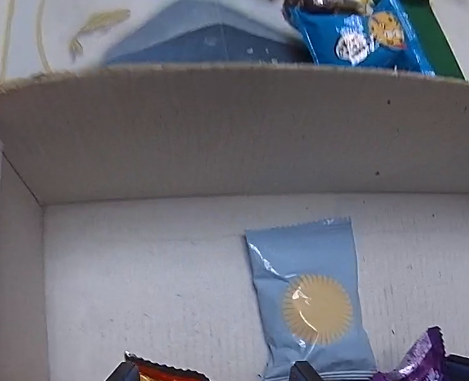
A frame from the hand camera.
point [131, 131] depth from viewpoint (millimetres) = 186
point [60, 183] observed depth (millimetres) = 220
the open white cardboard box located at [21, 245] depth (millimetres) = 195
